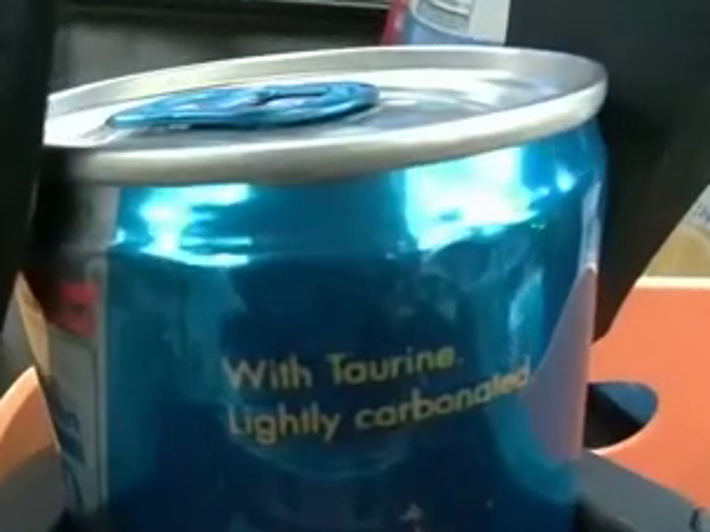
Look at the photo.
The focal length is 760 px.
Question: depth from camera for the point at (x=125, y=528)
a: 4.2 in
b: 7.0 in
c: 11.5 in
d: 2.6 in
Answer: d

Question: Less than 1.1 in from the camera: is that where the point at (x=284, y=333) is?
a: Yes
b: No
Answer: b

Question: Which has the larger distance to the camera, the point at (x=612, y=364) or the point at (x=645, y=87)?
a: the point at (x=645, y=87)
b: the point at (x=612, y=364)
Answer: b

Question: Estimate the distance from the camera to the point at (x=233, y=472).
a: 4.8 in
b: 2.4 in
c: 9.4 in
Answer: b

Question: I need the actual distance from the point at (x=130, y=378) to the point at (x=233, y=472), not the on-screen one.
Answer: 0.5 in

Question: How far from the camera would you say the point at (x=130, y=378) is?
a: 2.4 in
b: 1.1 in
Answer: a

